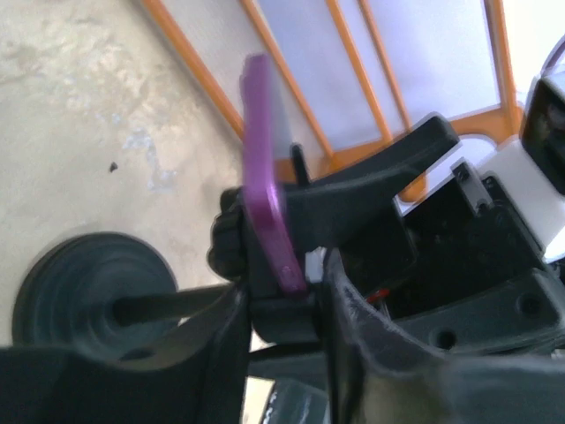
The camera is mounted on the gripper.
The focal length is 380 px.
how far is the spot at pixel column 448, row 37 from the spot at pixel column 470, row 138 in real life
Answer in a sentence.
The spot at pixel column 470, row 138 and the spot at pixel column 448, row 37 are 18.1 centimeters apart.
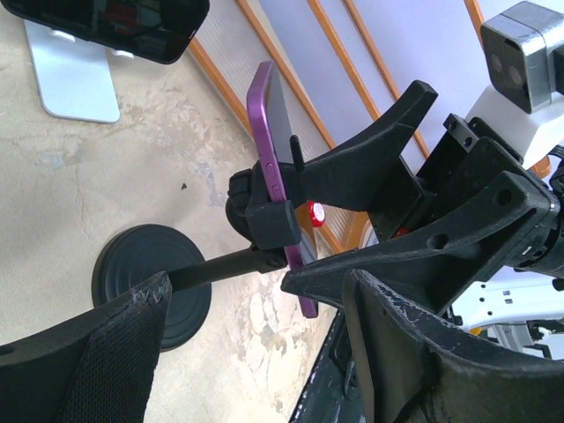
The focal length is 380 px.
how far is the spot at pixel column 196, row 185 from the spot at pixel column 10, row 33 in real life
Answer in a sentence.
The spot at pixel column 10, row 33 and the spot at pixel column 196, row 185 are 20.2 centimeters apart.
